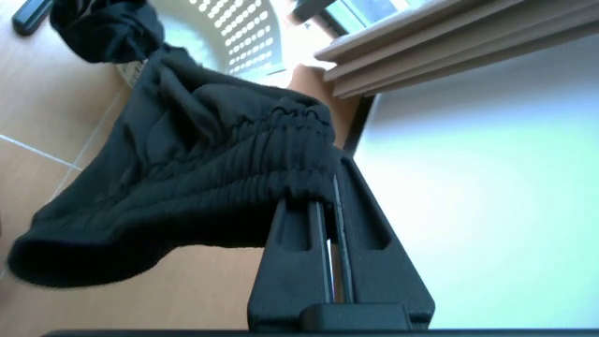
The image puts the spot at pixel (462, 309) at a depth of 71.2 cm.
The image puts the spot at pixel (168, 288) at a depth of 89.4 cm.
The image puts the spot at pixel (69, 134) at a depth of 77.2 cm.
The image puts the spot at pixel (523, 112) at a depth of 81.8 cm.
The image puts the spot at pixel (212, 55) at a depth of 96.2 cm.
